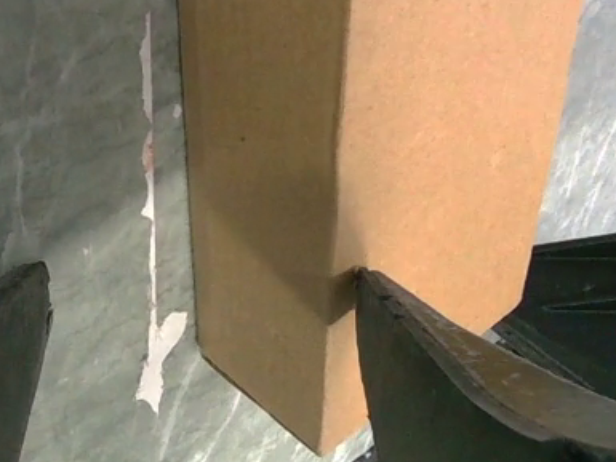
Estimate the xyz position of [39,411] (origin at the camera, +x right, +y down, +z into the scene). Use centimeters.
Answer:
(-6.6, 4.5, 16.6)

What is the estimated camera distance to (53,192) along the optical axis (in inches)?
5.66

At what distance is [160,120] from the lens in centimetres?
15.9

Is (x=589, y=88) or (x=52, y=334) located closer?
(x=52, y=334)

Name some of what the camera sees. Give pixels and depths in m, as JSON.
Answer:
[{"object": "box", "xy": [383, 51], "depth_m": 0.126}]

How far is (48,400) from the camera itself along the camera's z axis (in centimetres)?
16.7

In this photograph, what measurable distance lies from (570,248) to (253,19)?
175mm

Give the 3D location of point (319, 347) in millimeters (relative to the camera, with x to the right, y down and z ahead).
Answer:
(2, 26, 159)

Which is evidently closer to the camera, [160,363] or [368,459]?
[160,363]

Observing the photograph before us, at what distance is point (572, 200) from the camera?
1.372 ft

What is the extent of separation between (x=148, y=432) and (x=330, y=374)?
71 mm

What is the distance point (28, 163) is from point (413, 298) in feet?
0.27

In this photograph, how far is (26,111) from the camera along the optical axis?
0.430 feet

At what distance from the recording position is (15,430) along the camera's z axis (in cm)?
12.2

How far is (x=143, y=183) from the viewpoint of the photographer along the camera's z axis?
0.16 metres

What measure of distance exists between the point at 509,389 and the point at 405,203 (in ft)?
0.24

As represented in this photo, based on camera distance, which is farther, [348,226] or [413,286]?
[413,286]

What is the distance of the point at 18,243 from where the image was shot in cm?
14.2
